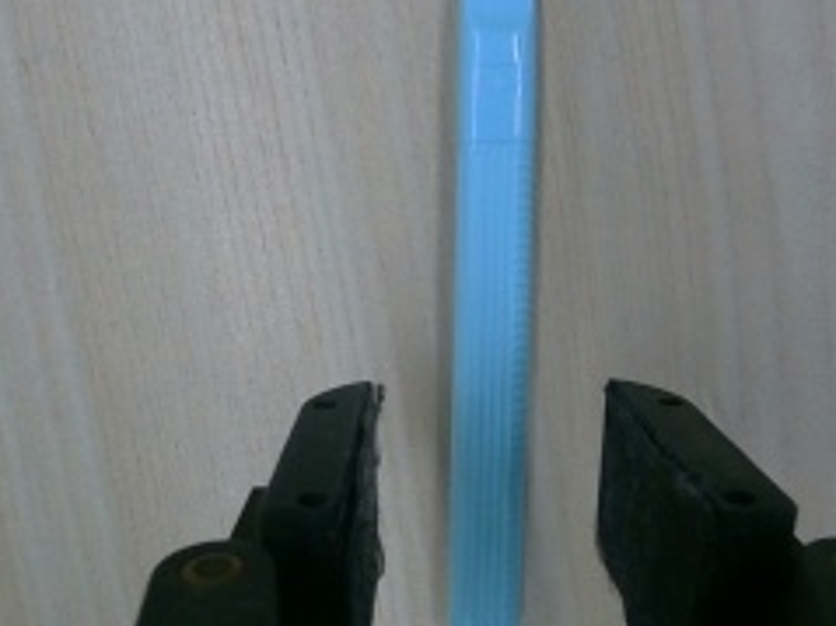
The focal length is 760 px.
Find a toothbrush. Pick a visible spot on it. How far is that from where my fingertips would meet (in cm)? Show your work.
Where the fingertips would meet: pixel (494, 439), depth ≈ 11.4 cm
Toothbrush: pixel (477, 515), depth ≈ 12.8 cm
Ahead = object depth - fingertip depth = 12.8 - 11.4 = 1.4 cm
Right of the fingertips ≈ -0.2 cm
Down from the fingertips ≈ 1.4 cm
Straight-line distance = √(ahead² + right² + down²) = √(1.4² + (-0.2)² + 1.4²) = 2.0 cm
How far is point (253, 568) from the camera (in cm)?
6.7
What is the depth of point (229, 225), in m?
0.13
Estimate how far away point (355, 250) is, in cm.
13.1
